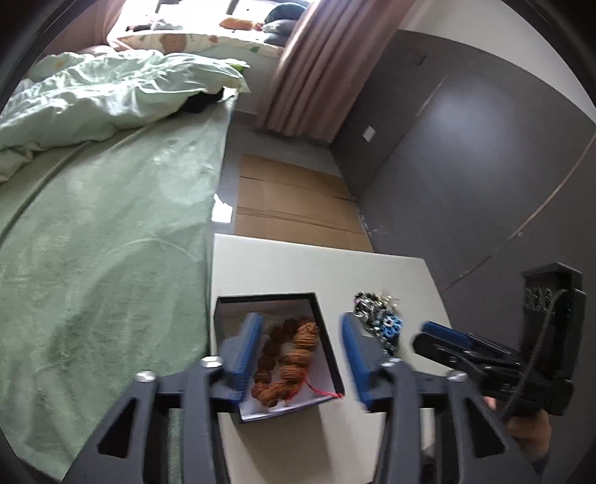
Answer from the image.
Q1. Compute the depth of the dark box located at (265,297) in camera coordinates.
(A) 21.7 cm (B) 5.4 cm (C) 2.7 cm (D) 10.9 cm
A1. A

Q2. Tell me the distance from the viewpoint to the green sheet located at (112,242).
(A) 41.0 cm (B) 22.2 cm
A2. B

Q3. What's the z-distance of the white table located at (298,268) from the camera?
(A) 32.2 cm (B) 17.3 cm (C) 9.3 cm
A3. A

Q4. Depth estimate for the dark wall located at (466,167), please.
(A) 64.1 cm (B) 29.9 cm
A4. A

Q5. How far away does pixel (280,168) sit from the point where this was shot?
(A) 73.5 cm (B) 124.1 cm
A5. B

